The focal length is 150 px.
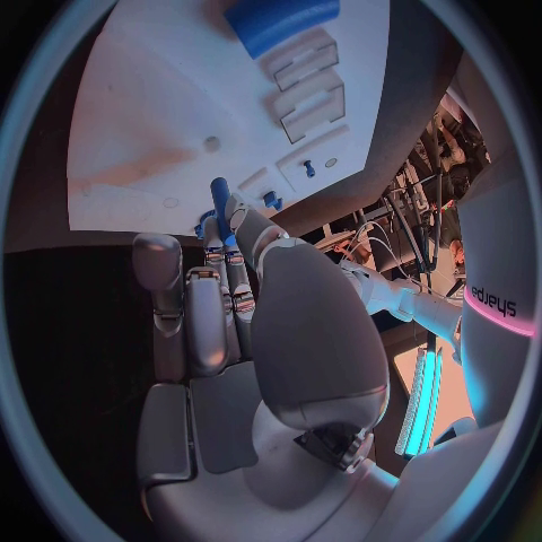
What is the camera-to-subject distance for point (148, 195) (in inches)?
5.82

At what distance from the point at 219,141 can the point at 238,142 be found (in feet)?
0.07

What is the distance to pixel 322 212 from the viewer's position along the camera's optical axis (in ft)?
1.67

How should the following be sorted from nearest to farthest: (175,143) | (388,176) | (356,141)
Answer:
(175,143), (356,141), (388,176)

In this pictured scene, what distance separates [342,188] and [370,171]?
8.6 centimetres

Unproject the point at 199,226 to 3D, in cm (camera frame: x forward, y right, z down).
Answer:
(26.9, -12.9, -6.7)

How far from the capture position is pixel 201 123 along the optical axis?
106mm

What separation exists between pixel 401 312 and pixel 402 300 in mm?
30

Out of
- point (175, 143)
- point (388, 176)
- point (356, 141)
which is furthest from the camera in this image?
point (388, 176)

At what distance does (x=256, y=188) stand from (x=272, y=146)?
2.91 inches

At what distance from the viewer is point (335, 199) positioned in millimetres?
425

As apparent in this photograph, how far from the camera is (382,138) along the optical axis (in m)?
0.18

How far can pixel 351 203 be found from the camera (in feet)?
1.68

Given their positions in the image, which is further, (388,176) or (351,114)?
(388,176)

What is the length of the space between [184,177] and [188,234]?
5.79 inches

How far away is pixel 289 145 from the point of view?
172 mm

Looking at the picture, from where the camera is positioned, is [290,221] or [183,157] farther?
[290,221]

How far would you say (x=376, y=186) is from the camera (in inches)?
16.18

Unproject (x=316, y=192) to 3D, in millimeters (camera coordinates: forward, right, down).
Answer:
(342, 122, -152)

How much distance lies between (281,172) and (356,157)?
157 millimetres

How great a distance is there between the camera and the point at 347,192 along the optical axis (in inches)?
15.61

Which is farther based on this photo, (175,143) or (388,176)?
(388,176)

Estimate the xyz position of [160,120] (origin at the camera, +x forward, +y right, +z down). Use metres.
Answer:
(0.083, -0.087, -0.099)
